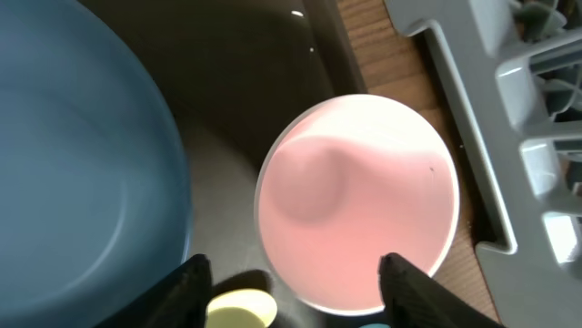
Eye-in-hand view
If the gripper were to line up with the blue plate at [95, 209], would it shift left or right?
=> left
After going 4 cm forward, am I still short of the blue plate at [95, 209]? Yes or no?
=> Yes
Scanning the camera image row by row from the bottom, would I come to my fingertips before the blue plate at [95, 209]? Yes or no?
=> Yes
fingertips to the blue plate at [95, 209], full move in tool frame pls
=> Left by 10.7 cm / down by 2.0 cm / forward by 6.3 cm
